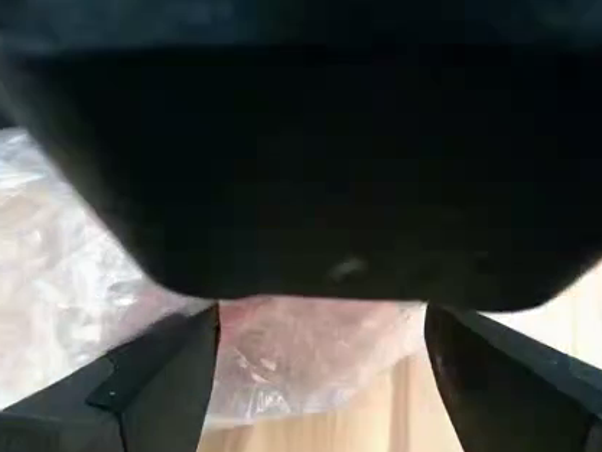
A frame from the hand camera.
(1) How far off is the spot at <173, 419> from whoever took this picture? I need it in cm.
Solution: 7.5 cm, roughly.
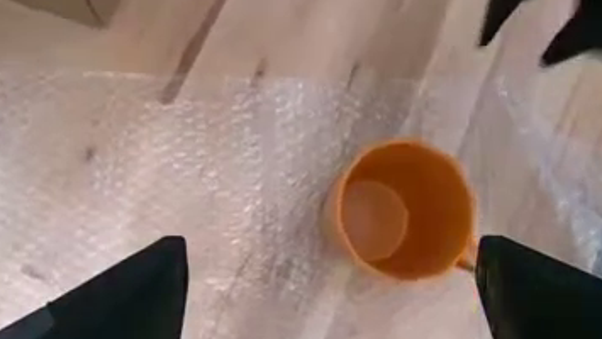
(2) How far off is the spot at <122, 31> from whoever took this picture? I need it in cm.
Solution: 42.3 cm, roughly.
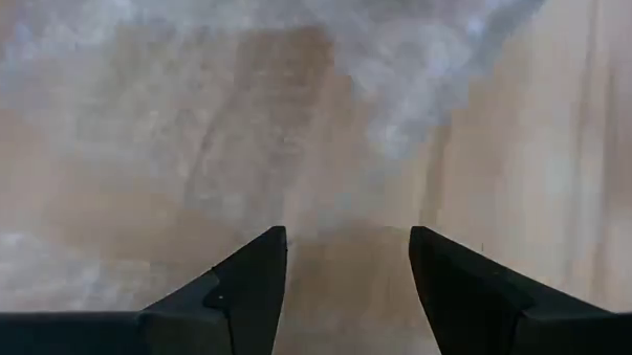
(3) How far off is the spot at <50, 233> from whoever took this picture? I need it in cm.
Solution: 11.2 cm, roughly.
